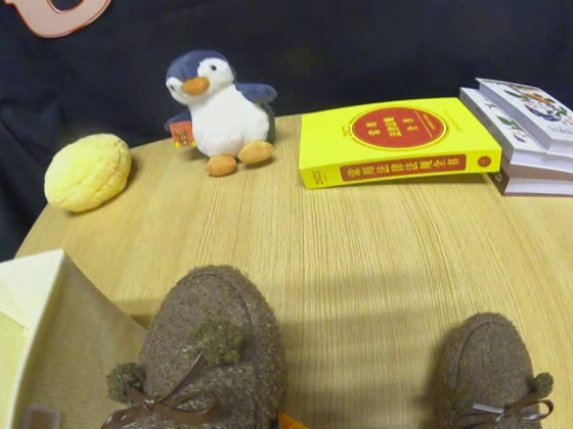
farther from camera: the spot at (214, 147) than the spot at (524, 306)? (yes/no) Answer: yes
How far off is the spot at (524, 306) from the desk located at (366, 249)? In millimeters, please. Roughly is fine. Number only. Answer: 188
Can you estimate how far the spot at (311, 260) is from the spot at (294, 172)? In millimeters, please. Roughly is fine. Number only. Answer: 180
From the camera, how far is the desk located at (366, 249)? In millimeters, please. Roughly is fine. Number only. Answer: 358
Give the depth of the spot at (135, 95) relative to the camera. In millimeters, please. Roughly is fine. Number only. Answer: 730
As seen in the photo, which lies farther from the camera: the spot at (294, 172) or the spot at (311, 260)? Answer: spot at (294, 172)
